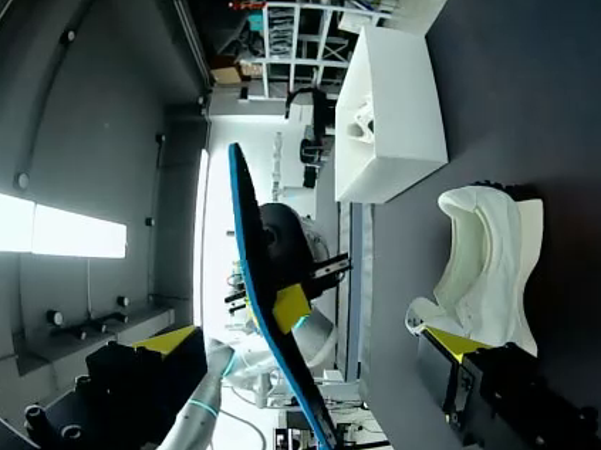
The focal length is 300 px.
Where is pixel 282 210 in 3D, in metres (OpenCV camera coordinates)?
(-0.019, -0.015, 0.312)

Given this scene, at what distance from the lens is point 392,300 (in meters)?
0.737

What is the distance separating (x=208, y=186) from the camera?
492.4cm

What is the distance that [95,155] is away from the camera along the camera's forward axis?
115.78 inches

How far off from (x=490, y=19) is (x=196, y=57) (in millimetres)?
4967

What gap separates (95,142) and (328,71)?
3537 mm

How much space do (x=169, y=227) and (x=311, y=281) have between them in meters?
5.012

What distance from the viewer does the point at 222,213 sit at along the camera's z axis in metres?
4.875

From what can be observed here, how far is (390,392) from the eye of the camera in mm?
695

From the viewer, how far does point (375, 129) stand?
18.27 inches

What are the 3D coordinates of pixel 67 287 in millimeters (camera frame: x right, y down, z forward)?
(-2527, 675, 2453)

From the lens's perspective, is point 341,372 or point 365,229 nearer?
point 365,229

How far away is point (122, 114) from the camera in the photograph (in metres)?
3.379

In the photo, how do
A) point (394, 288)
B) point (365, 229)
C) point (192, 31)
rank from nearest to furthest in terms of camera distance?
point (394, 288), point (365, 229), point (192, 31)

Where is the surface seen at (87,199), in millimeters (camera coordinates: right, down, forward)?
(-2519, -295, 2863)

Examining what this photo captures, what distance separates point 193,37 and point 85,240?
139.43 inches

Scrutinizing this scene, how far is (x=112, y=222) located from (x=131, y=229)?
6.994 ft

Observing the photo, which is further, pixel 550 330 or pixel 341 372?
pixel 341 372

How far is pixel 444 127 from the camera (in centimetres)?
48.3

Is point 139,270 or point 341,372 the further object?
point 139,270

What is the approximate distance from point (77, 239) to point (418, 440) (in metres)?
2.156

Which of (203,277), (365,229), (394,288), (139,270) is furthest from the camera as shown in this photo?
(203,277)

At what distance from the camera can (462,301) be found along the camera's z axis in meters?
0.254
